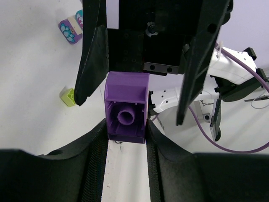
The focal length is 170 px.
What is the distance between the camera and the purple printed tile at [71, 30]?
17.4 in
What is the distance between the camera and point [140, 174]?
26.2 in
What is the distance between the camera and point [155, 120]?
40.9 in
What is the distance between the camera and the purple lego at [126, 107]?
4.8 in
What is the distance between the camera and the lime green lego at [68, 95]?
15.1 in
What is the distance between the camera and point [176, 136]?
52.2 in
